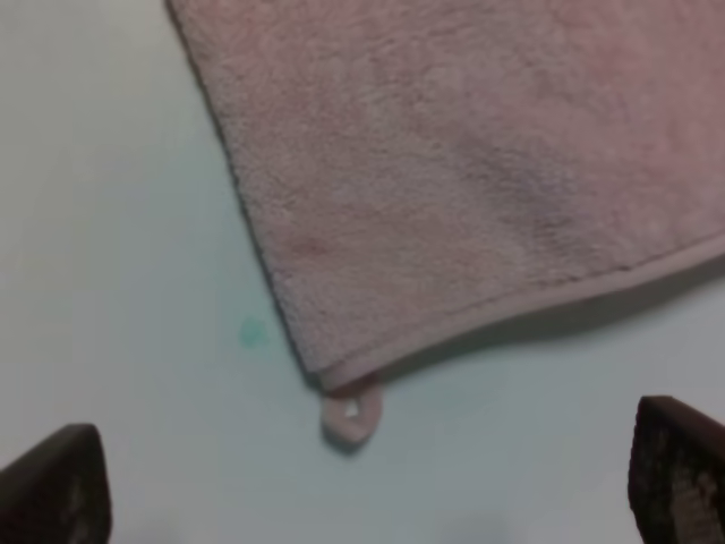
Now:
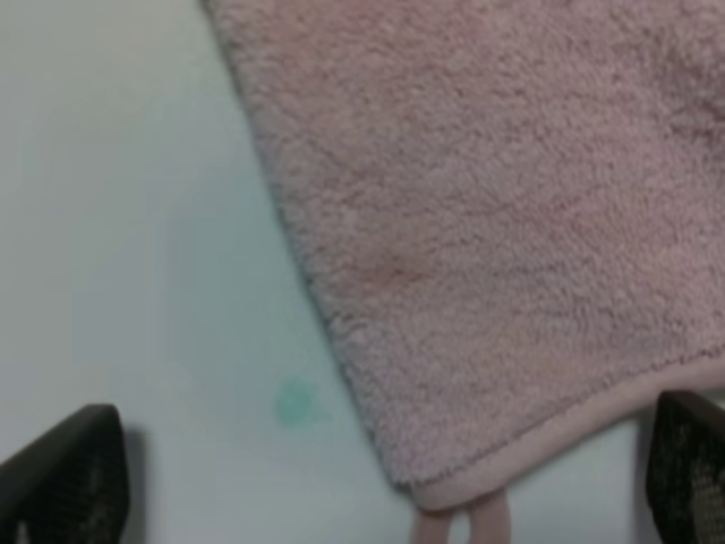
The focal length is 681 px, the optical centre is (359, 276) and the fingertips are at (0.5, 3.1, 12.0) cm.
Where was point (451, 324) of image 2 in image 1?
[341, 278]
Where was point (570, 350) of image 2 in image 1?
[411, 296]
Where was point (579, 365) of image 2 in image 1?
[416, 305]
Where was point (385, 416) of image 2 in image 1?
[301, 331]
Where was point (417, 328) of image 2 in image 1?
[321, 279]
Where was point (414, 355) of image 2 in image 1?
[318, 294]
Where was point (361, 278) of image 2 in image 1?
[292, 249]
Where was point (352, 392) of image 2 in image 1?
[284, 319]
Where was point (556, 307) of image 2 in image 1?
[404, 271]
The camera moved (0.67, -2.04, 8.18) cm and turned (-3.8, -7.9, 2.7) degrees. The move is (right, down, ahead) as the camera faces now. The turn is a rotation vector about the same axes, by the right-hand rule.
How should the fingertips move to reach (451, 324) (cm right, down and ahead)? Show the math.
In image 1: (341, 278)
Lens distortion: small
Without the rotation = (341, 278) rotated by (3.8, 7.9, -2.7) degrees = (434, 231)
Disparity in y = 231 − 324 = -93 px
Pixels from centre = 231 − 276 = -45 px
Depth = (focal length × move down − pixels from centre × move ahead) / disparity = (681 × (-2.04) − (-45) × 8.18) / (-93) = (-1389.24 − (-368.1)) / (-93) = -1021.14 / (-93) = 11.0 cm
Right of the camera = (x − centre x) × depth / focal length = (451 − 359) × 11.0 / 681 = 1.5 cm
Down from the camera = (y − centre y) × depth / focal length = (324 − 276) × 11.0 / 681 = 0.8 cm
From the fingertips = (right, down, depth) − fingertips = (1.5, 0.8, 11.0) − (0.5, 3.1, 12.0) = (1.0, -2.3, -1.0) cm
Between the fingers? no
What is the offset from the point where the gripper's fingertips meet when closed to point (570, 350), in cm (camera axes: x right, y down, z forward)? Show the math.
In image 1: (411, 296)
Lens distortion: small
Without the rotation = (411, 296) rotated by (3.8, 7.9, -2.7) degrees = (507, 246)
Disparity in y = 246 − 350 = -104 px
Pixels from centre = 246 − 276 = -30 px
Depth = (focal length × move down − pixels from centre × move ahead) / disparity = (681 × (-2.04) − (-30) × 8.18) / (-104) = (-1389.24 − (-245.4)) / (-104) = -1143.84 / (-104) = 11.0 cm
Right of the camera = (x − centre x) × depth / focal length = (570 − 359) × 11.0 / 681 = 3.4 cm
Down from the camera = (y − centre y) × depth / focal length = (350 − 276) × 11.0 / 681 = 1.2 cm
From the fingertips = (right, down, depth) − fingertips = (3.4, 1.2, 11.0) − (0.5, 3.1, 12.0) = (2.9, -1.9, -1.0) cm
Between the fingers? no
